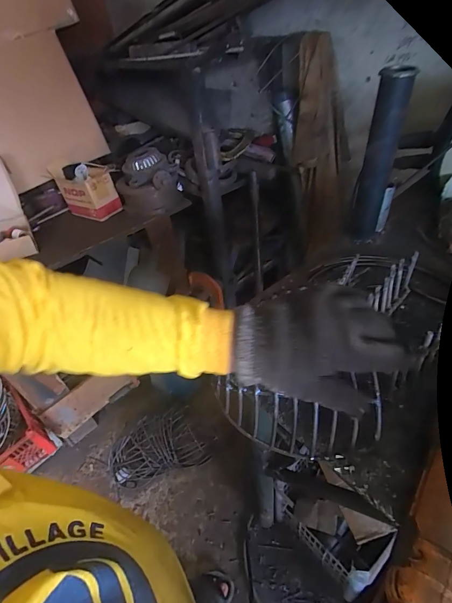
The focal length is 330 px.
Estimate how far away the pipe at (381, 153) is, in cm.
60.2
